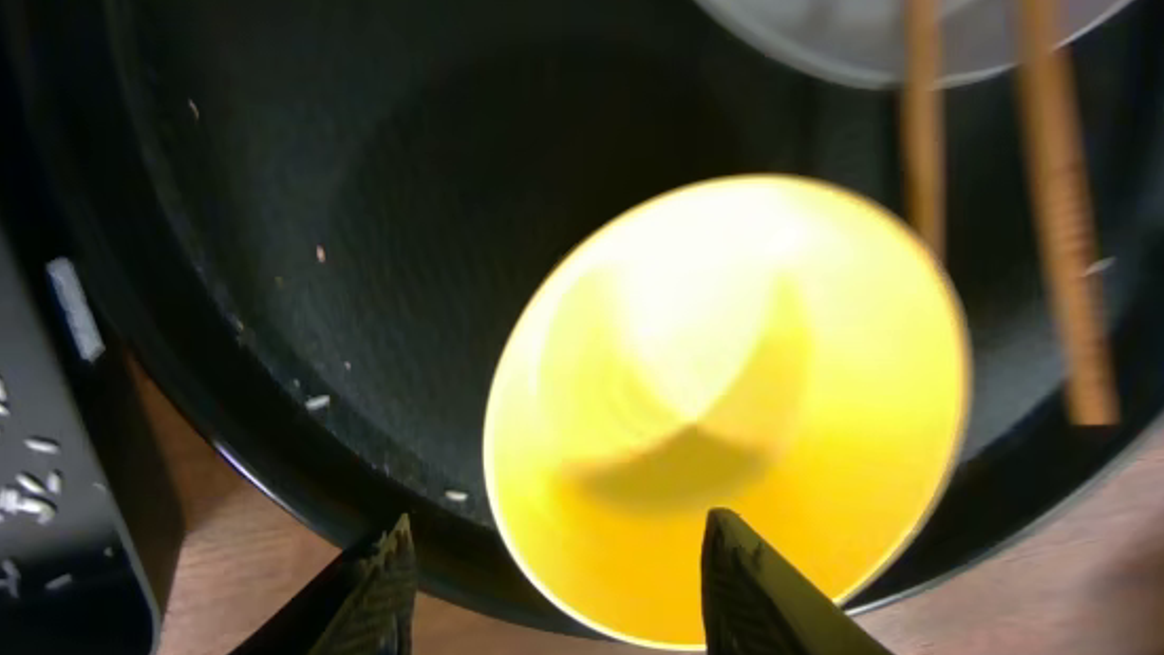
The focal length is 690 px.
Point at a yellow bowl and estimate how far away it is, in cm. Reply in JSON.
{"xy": [734, 368], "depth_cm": 20.9}
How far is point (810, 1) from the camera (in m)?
0.18
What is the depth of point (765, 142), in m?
0.19
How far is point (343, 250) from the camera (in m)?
0.18
